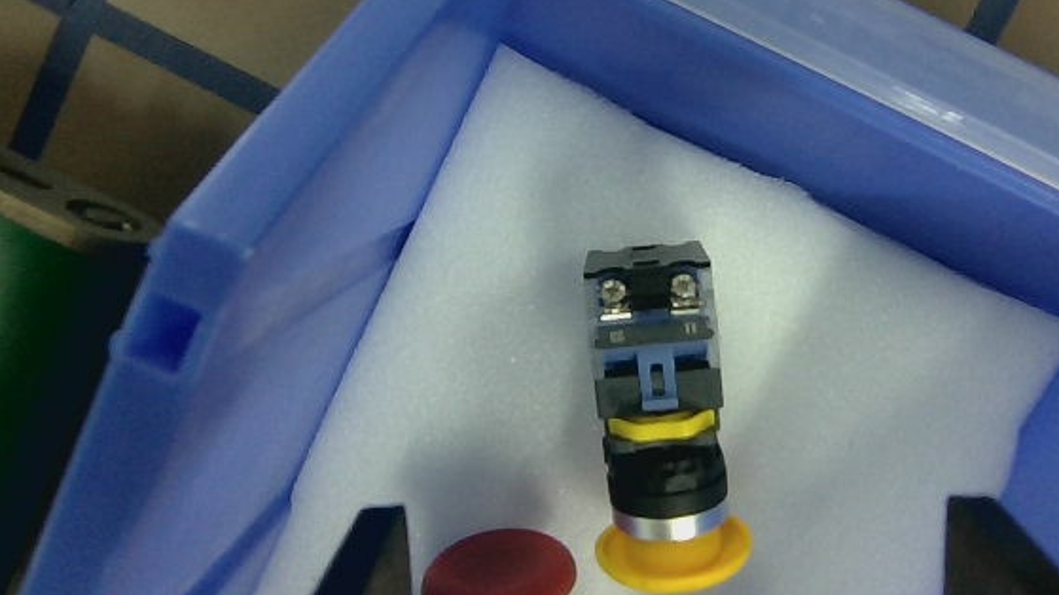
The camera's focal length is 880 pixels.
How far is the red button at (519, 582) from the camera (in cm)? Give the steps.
True size ≈ 3.7 cm
Edge pixels: (423, 582), (573, 582)
Size in the image = 573 − 423 = 150 px
Depth = focal length × true size ÷ size in the image = 880 × 3.7 ÷ 150 = 21.7 cm
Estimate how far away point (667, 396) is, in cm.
20.0
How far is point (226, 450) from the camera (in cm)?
16.2
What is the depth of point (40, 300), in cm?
19.3
